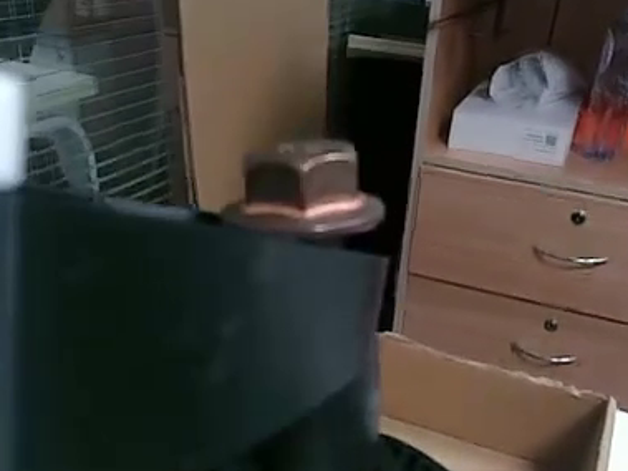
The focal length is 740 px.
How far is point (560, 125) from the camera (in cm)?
114.1
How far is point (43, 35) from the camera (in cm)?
129.2
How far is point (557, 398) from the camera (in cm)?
37.7
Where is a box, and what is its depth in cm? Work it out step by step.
Pixel: (524, 133)
Edges: (453, 114), (573, 133)
Apparent span = √((573 - 453)² + (133 - 114)²) = 121 px
True span ≈ 18.8 cm
Depth = focal length · true span / apparent span = 740 · 18.8 / 121 = 115.0 cm
